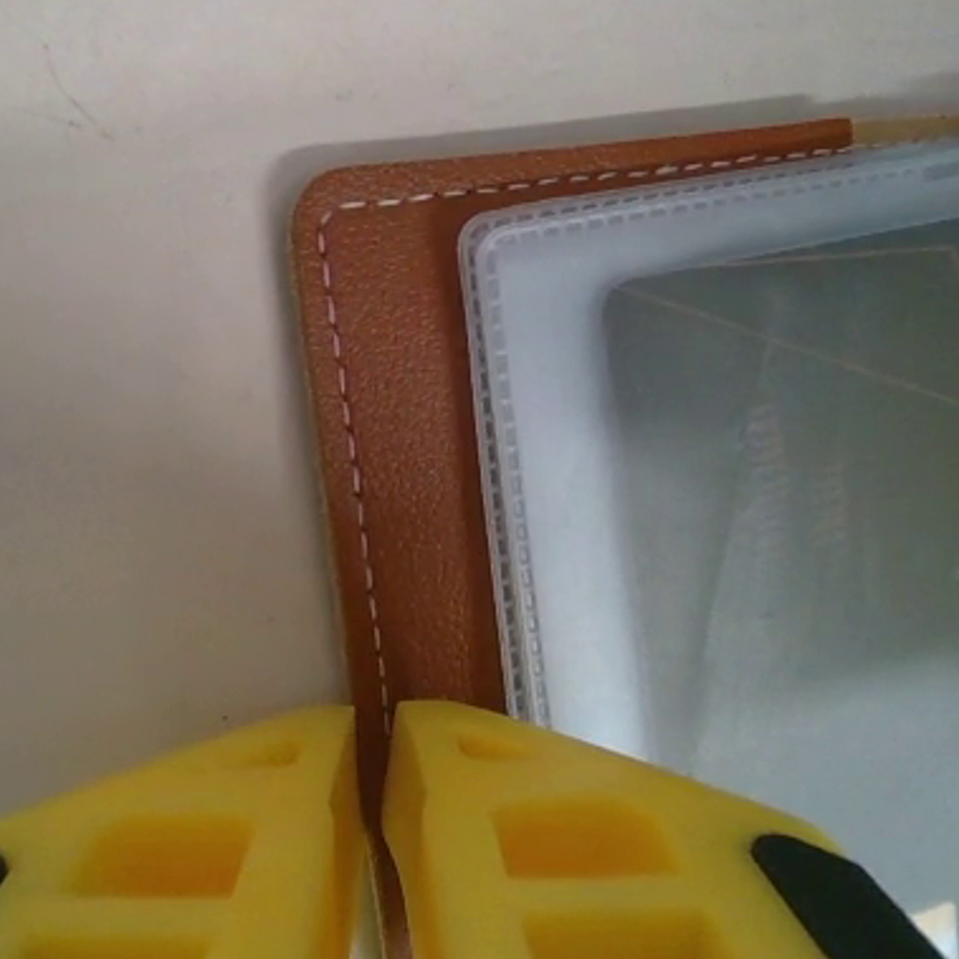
(1) how far till the fingertips are even with the brown card holder at (373, 226)
Answer in cm. Leave out the unit.
Solution: 1.0
(2) Does the direction the gripper faces take it within 3 centimeters of the brown card holder at (373, 226)? Answer yes or no.
Solution: No
